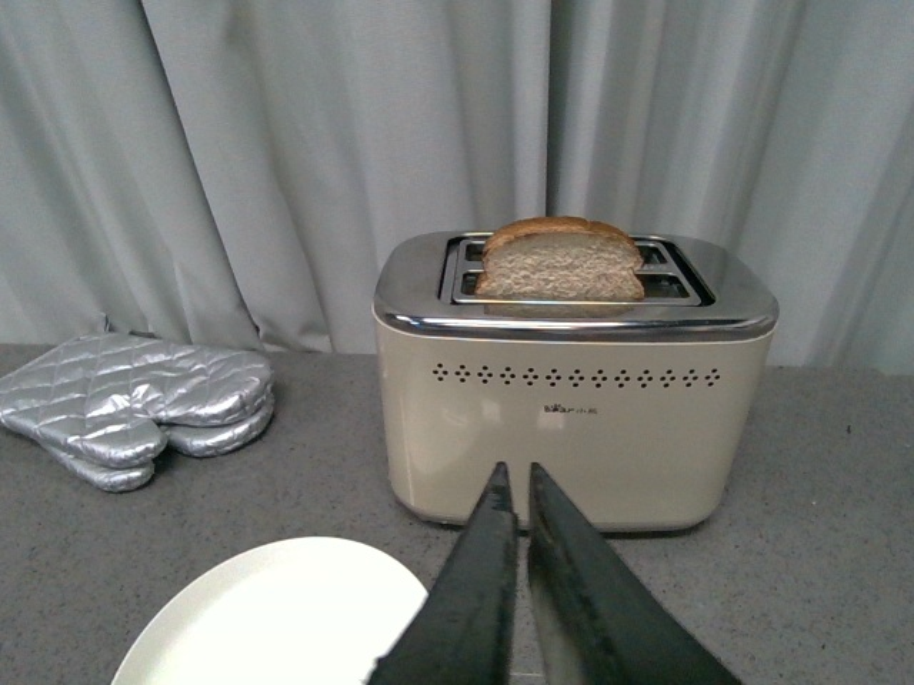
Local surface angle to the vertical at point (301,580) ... 67 degrees
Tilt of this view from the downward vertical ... 59 degrees
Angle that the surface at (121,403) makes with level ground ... 10 degrees
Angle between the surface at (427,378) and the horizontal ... 89 degrees
